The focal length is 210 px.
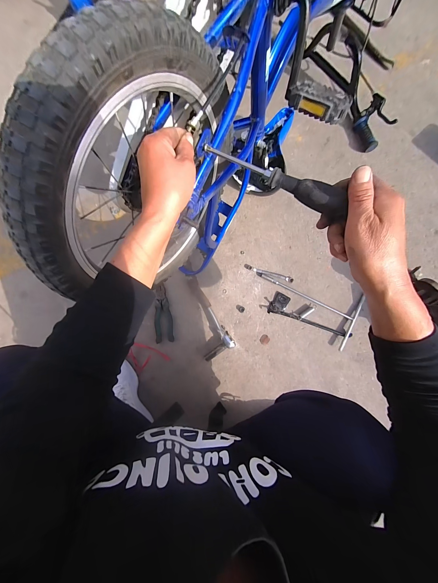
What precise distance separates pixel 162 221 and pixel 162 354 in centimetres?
50.4

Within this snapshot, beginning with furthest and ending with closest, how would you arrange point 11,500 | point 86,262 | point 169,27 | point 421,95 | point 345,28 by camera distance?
point 421,95
point 345,28
point 86,262
point 169,27
point 11,500

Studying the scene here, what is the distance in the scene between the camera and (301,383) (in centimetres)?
62.4

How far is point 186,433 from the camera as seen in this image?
0.873 ft

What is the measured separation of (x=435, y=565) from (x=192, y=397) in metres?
0.539

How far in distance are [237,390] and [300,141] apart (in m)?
0.792

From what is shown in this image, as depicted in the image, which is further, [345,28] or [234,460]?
[345,28]

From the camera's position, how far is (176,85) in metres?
0.249

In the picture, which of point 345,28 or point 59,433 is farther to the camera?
point 345,28

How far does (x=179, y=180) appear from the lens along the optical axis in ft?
0.798

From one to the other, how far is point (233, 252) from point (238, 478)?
0.547 meters

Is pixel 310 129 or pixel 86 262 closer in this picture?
pixel 86 262

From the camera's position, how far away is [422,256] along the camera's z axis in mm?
613

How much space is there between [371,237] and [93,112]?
0.286m

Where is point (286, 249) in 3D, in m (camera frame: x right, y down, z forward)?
(0.206, -0.130, 0.653)

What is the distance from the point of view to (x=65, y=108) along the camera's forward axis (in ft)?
0.557

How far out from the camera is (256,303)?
65.6cm

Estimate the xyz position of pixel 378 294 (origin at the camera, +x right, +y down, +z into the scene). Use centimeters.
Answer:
(17.2, 0.4, 22.9)

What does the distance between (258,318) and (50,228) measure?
1.785 feet

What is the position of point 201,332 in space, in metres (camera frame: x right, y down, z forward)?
(-0.056, 0.128, 0.661)

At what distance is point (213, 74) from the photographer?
273 mm

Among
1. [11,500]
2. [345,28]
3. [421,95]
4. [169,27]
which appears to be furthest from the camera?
[421,95]

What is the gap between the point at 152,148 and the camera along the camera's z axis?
0.235 meters
